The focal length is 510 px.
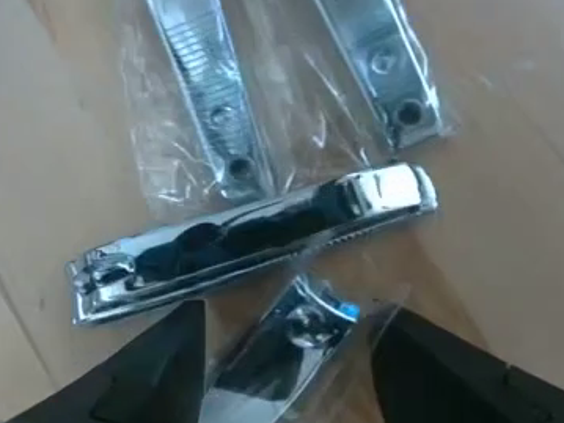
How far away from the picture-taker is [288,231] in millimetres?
98

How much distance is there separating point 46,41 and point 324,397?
97mm

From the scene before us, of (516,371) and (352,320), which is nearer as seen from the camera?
(516,371)

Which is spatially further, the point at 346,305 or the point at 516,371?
the point at 346,305

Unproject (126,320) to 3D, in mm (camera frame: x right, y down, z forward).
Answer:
(-34, 24, 107)

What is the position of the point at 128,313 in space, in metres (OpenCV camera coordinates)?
(-0.032, 0.021, 0.103)

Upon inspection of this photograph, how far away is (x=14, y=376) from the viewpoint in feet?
0.36

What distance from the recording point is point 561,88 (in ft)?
0.33

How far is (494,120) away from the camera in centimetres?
10.2

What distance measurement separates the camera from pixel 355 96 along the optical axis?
0.10 meters

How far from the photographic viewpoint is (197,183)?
10.6 centimetres

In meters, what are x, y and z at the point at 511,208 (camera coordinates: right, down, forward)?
(0.044, 0.000, 0.101)

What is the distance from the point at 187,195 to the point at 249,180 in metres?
0.01

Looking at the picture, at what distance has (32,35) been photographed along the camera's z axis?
0.11m

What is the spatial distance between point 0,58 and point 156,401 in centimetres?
8.9

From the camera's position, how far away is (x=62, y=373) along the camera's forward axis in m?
0.11

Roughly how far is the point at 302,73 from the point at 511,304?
0.06 meters

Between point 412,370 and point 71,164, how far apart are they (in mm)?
81

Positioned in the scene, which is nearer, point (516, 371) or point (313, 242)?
point (516, 371)

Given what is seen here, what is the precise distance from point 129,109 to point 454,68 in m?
0.07

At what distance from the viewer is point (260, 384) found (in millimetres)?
103
